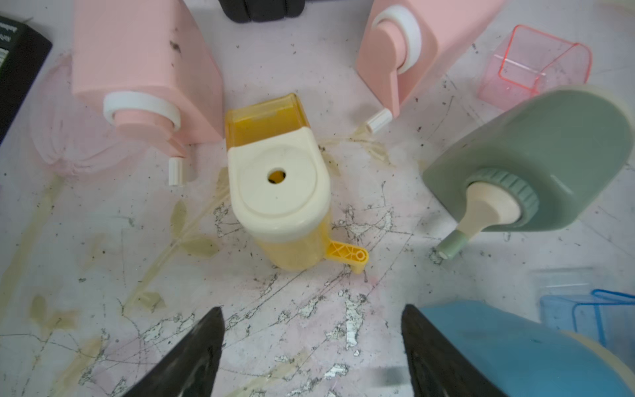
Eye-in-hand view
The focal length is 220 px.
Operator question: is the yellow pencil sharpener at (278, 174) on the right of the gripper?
No.

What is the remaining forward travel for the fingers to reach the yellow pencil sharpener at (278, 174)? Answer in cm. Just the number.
3.7

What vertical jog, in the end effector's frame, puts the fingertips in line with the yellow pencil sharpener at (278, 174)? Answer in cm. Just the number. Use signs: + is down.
-4.7

